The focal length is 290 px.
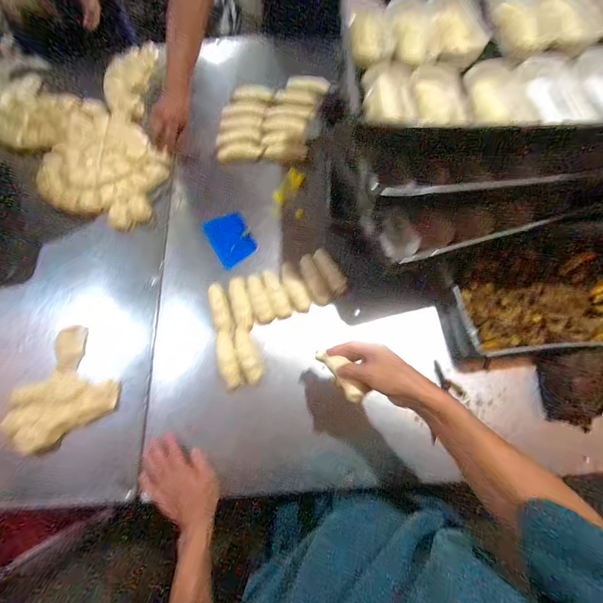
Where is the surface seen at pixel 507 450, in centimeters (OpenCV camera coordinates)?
(22.5, 16.2, 31.6)

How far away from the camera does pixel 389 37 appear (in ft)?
1.509

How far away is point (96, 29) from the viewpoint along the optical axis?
0.917 m

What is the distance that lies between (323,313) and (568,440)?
0.494 meters

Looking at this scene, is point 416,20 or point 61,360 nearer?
point 416,20

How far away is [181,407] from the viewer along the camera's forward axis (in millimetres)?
545

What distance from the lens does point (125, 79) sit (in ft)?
2.726

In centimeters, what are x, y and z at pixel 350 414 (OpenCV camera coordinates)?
(9.1, 20.8, 53.5)

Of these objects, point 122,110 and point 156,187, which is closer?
point 156,187

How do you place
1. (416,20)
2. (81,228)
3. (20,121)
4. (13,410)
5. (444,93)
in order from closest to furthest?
(444,93)
(416,20)
(13,410)
(81,228)
(20,121)

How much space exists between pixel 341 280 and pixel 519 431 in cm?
42.5

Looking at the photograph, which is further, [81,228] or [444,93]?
[81,228]

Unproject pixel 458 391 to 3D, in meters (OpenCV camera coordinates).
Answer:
(0.292, 0.168, 0.537)

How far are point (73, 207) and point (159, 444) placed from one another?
0.567m

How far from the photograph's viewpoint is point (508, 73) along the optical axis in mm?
416

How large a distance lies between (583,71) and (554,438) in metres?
0.580

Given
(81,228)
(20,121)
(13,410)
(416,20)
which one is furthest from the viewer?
(20,121)

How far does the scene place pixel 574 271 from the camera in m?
0.567

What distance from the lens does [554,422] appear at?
528mm

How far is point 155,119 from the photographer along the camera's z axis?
71.6cm

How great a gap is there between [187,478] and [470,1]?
2.992 feet

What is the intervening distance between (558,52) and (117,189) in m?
0.861

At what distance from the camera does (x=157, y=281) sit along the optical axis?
643mm
